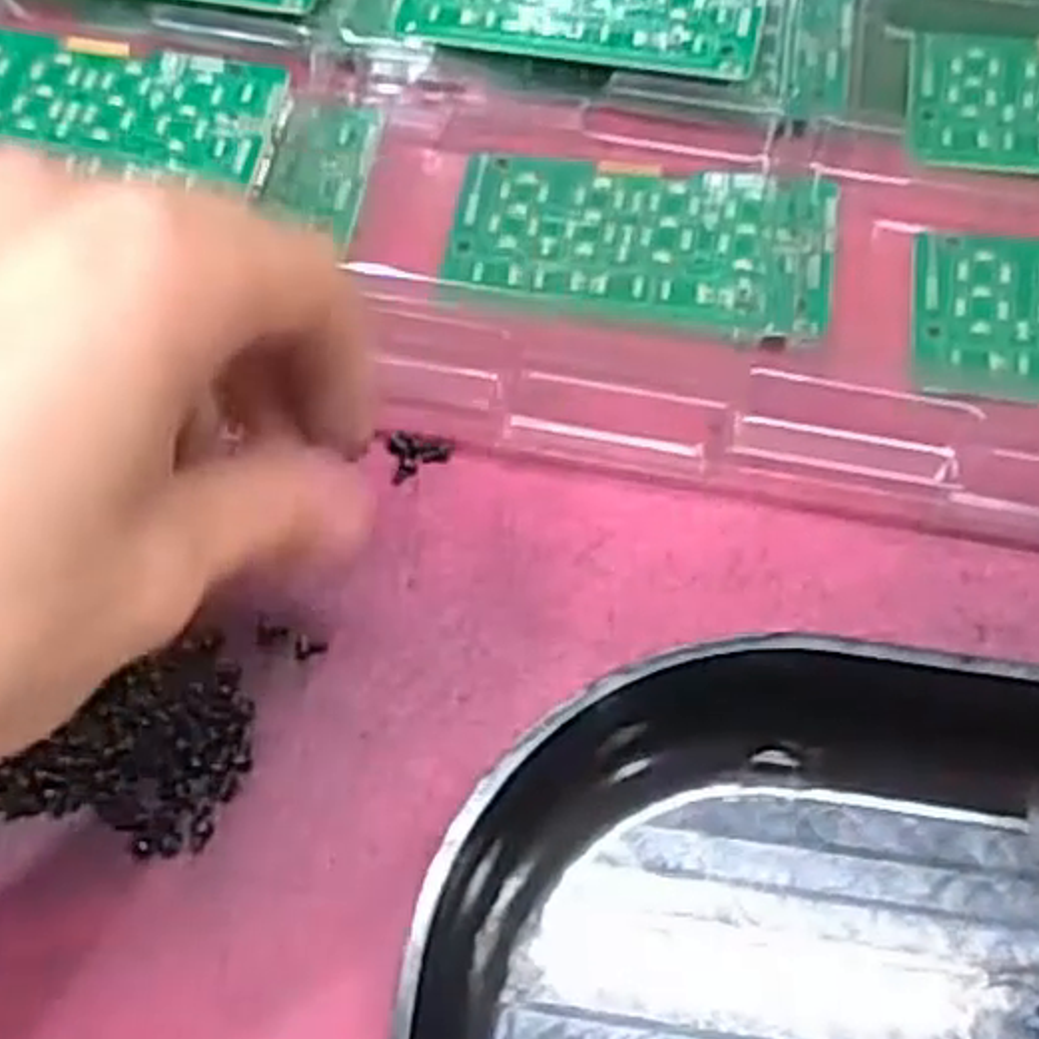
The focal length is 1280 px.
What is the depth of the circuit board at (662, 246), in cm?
31.7
